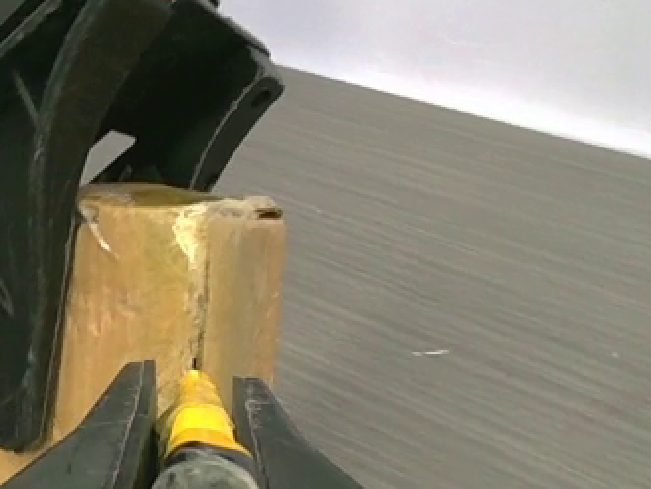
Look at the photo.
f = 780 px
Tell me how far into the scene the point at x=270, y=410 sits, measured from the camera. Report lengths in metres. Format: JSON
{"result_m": 0.122}
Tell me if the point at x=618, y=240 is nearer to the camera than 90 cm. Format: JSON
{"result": true}
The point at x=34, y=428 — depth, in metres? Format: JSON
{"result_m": 0.184}
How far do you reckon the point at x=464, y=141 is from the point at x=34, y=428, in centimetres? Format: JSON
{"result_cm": 57.7}
